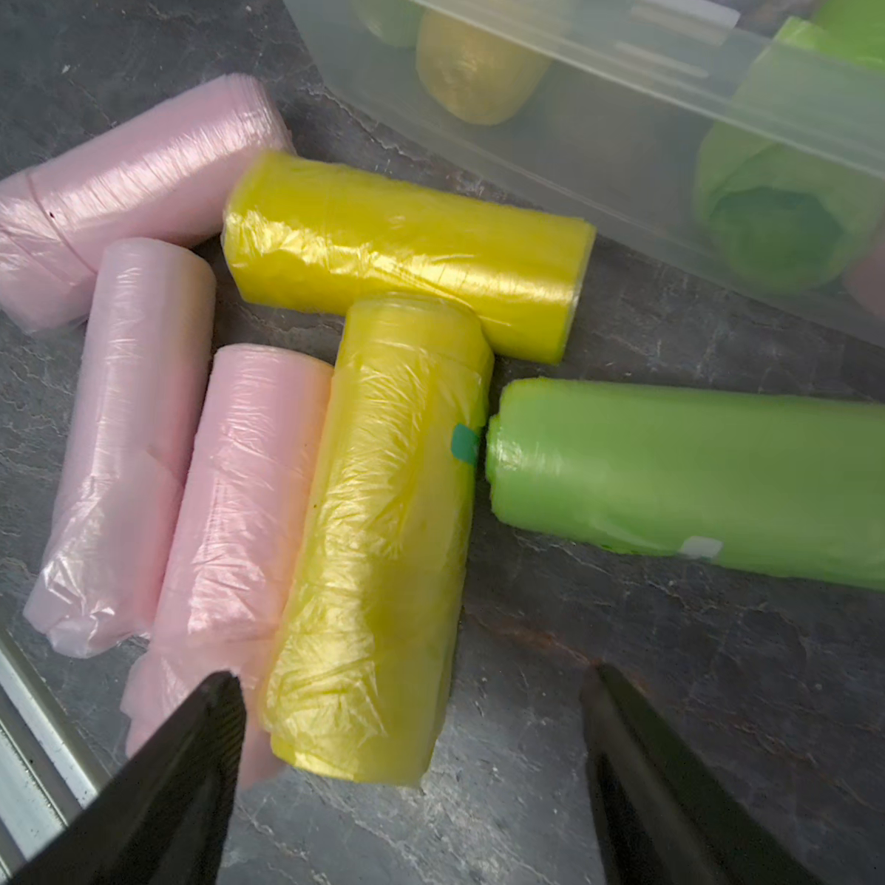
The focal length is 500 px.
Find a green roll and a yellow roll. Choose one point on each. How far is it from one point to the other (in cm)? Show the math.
Green roll: at (767, 488), depth ≈ 14.1 cm
Yellow roll: at (385, 534), depth ≈ 14.6 cm
Gap in the image plane ≈ 11.0 cm
Depth gap = 14.6 − 14.1 = 0.5 cm
Total distance = √(gap in the image plane² + depth gap²) = √(11.0² + 0.5²) = 11.0 cm
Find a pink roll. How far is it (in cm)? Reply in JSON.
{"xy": [238, 519], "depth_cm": 16.5}
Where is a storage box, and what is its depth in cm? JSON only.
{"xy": [859, 127], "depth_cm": 10.8}
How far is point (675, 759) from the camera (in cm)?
7.5
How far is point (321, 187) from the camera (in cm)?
17.9
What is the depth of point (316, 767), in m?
0.14
